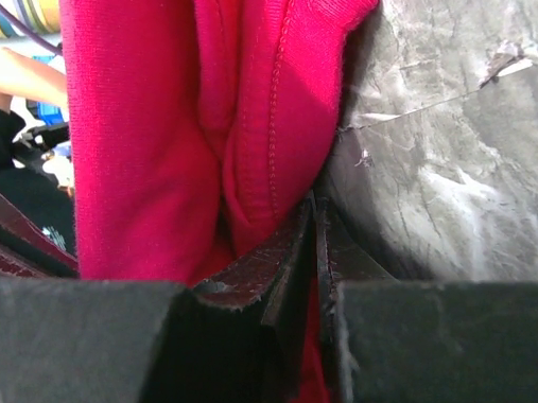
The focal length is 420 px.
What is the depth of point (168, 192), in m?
0.105
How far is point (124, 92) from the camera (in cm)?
9.2
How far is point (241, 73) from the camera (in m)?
0.108
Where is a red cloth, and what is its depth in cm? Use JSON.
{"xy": [205, 75], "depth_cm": 10.6}
